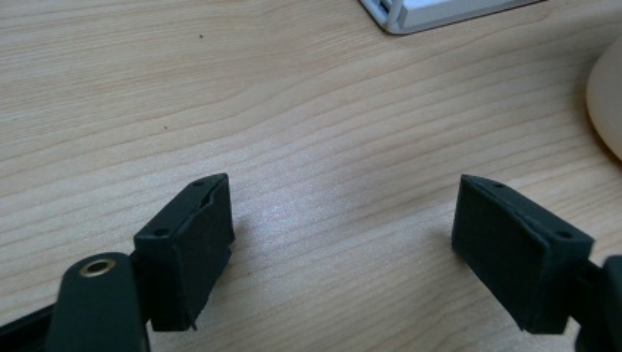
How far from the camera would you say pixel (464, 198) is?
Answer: Approximately 8.6 centimeters.
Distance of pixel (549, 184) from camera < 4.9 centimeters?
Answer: Nope
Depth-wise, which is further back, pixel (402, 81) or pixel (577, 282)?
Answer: Pixel (402, 81).
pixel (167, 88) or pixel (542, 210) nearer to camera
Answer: That would be pixel (542, 210).
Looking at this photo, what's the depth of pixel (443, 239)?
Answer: Pixel (443, 239) sits about 10.5 centimeters away.
